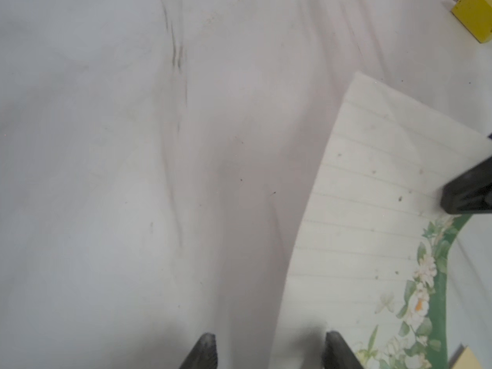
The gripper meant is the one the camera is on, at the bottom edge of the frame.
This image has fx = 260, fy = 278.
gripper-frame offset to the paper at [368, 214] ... 36 millimetres to the right, then 38 millimetres up, then 24 millimetres forward
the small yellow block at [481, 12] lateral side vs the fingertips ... right
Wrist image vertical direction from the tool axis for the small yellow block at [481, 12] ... up
